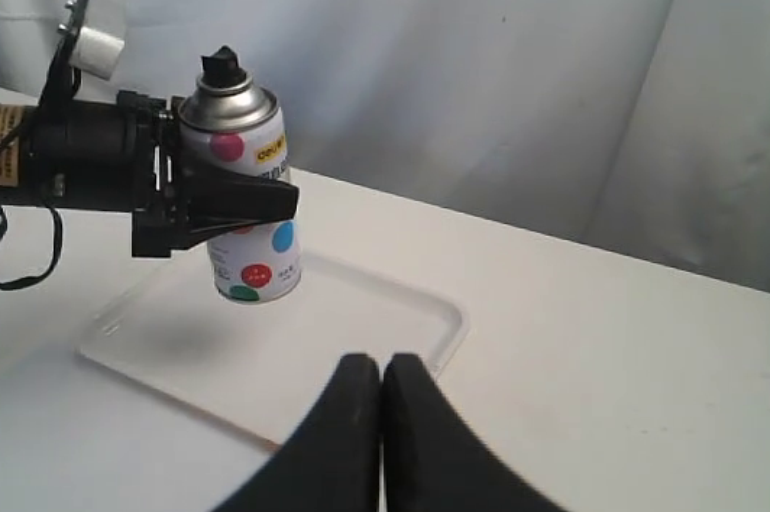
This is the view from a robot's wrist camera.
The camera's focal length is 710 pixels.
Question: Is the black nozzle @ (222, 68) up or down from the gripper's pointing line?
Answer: up

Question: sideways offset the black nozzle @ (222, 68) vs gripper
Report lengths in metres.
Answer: 0.08 to the left

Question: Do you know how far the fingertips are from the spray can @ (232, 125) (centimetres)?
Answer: 28

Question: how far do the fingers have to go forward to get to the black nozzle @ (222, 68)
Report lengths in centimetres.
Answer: 28

